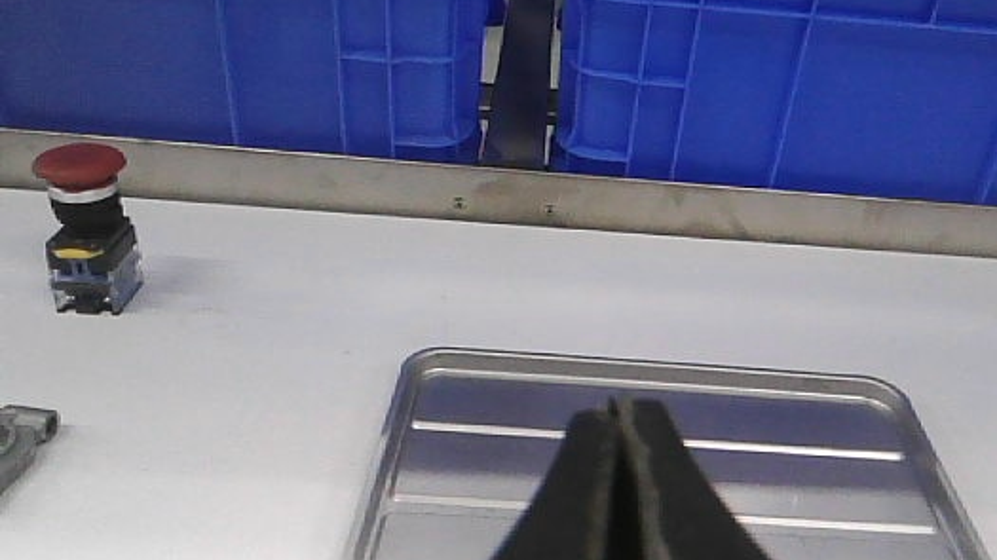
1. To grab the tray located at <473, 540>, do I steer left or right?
left
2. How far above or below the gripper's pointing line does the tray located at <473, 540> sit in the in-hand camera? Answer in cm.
16.2 down
